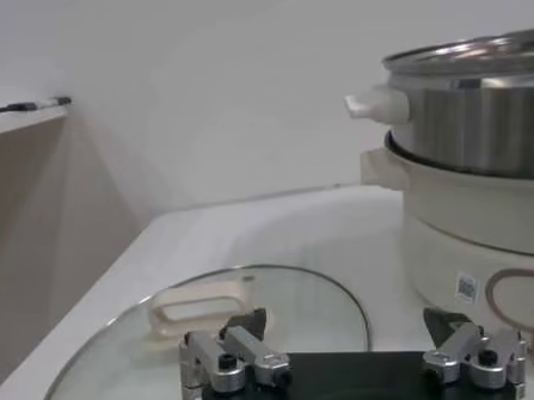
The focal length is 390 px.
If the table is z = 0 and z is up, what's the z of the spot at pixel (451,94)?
198 millimetres
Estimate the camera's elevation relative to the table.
244 millimetres
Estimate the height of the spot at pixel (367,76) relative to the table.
176 millimetres
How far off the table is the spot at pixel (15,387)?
0 millimetres
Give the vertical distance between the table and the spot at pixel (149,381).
0 millimetres
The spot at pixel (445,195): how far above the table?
124 millimetres
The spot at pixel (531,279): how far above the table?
71 millimetres
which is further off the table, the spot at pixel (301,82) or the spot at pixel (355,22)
the spot at pixel (355,22)
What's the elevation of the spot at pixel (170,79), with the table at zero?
217 millimetres
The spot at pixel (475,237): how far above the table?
94 millimetres
